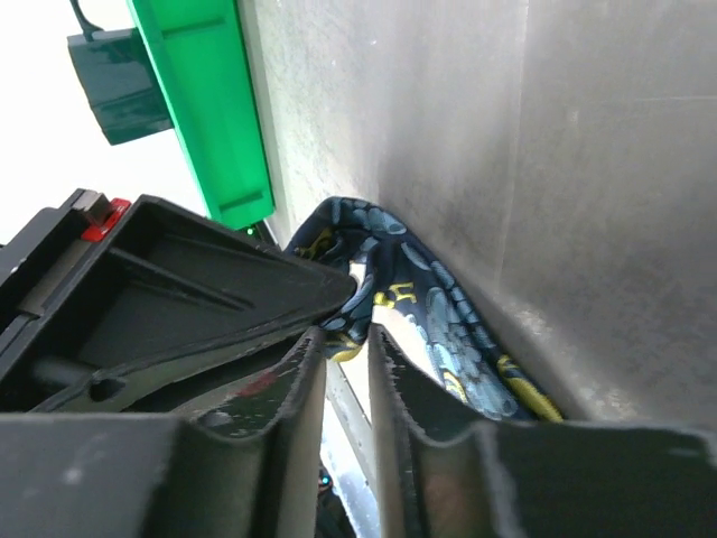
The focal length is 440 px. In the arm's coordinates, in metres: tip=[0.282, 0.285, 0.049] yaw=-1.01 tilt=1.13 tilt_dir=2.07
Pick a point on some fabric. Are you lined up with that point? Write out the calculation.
Fabric: pixel (347, 230)
Where the gripper would land, going straight down: (347, 332)
Gap right in the image: about -0.038 m
Gap up in the image: about 0.009 m
Image right, in the arm's axes = (cos(yaw), sin(yaw)) = (cos(-1.01), sin(-1.01)) = (0.532, -0.847)
Image up, in the arm's axes = (-sin(yaw), cos(yaw)) = (0.847, 0.532)
Move = gap right * image right + gap up * image up = -0.038 * (0.532, -0.847) + 0.009 * (0.847, 0.532) = (-0.013, 0.037) m
Goal = tip + move = (0.282, 0.285) + (-0.013, 0.037) = (0.269, 0.322) m
Distance to move = sqrt((-0.013)^2 + 0.037^2) = 0.039 m
Lined up (within 0.02 m)? 0.039 >= 0.02, so no
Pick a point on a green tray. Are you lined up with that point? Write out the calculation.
Green tray: pixel (193, 36)
Where the gripper would land, going straight down: (347, 332)
Gap right in the image: about -0.236 m
Gap up in the image: about 0.022 m
Image right, in the arm's axes = (cos(yaw), sin(yaw)) = (cos(-1.01), sin(-1.01)) = (0.532, -0.847)
Image up, in the arm's axes = (-sin(yaw), cos(yaw)) = (0.847, 0.532)
Move = gap right * image right + gap up * image up = -0.236 * (0.532, -0.847) + 0.022 * (0.847, 0.532) = (-0.107, 0.212) m
Goal = tip + move = (0.282, 0.285) + (-0.107, 0.212) = (0.175, 0.497) m
Distance to move = sqrt((-0.107)^2 + 0.212^2) = 0.237 m
Lined up (within 0.02 m)? 0.237 >= 0.02, so no
